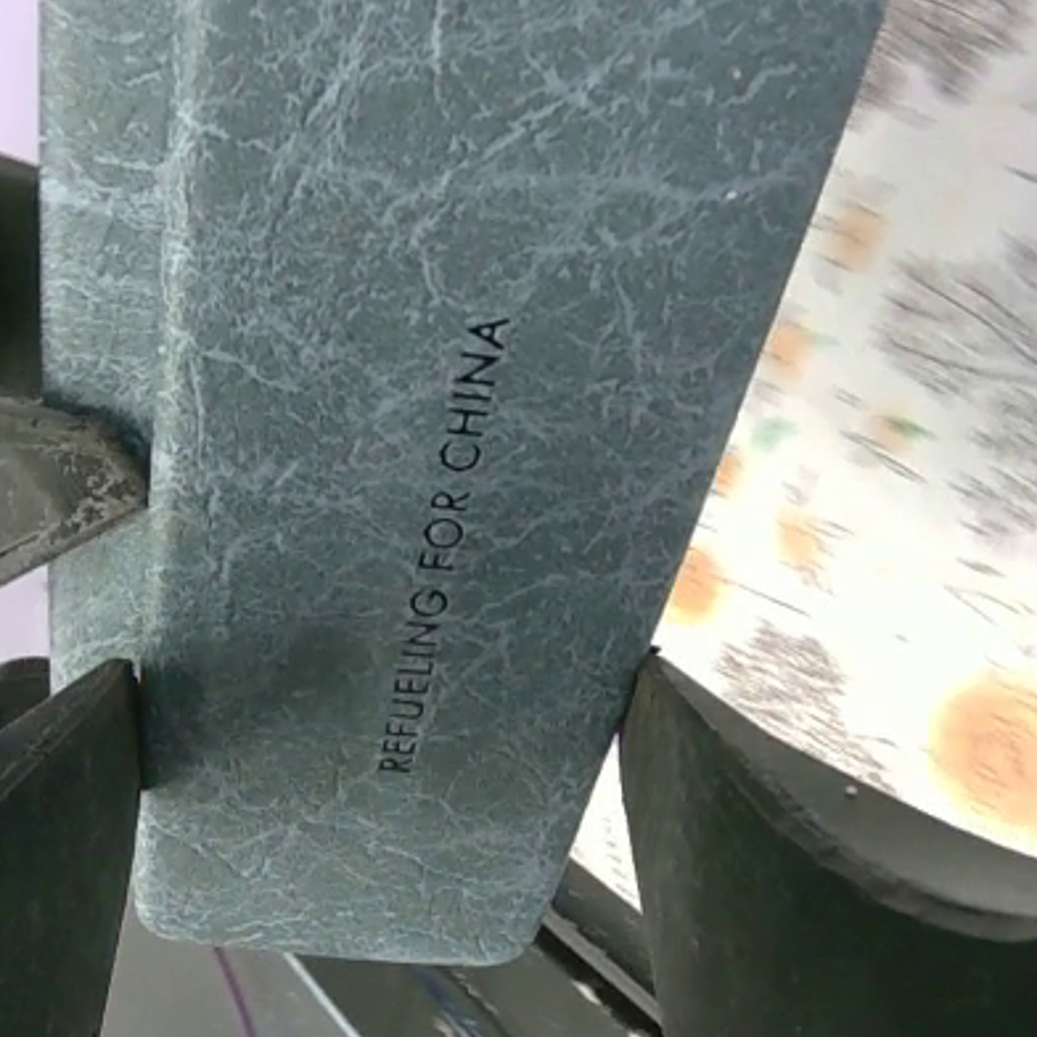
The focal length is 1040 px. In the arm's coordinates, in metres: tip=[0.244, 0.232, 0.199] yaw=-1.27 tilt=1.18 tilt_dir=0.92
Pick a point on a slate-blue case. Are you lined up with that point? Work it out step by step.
Slate-blue case: at (432, 302)
Spot straight below the gripper: (998, 617)
Offset right in the picture ≈ 0.038 m, after correcting for the viewing angle (in raw pixels, the point is left of the landing spot)
Offset up in the picture ≈ 0.046 m
Picture right, in the arm's axes = (cos(yaw), sin(yaw)) = (cos(-1.27), sin(-1.27)) = (0.296, -0.955)
Picture up, in the arm's axes = (-sin(yaw), cos(yaw)) = (0.955, 0.296)
Move = offset right × picture right + offset up × picture up = 0.038 × (0.296, -0.955) + 0.046 × (0.955, 0.296) = (0.055, -0.023) m
New position = tip + move = (0.244, 0.232) + (0.055, -0.023) = (0.299, 0.209) m
Distance to move = √(0.055² + (-0.023)²) = 0.060 m
Lined up (within 0.02 m)? 0.060 ≥ 0.02, so no
